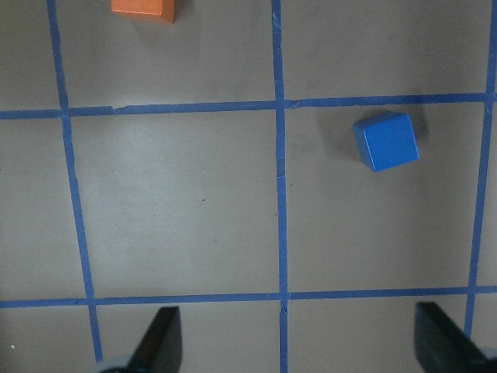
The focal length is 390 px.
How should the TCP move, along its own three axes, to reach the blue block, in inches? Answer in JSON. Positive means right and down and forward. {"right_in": 4.3, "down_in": -2.7, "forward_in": 9.5}
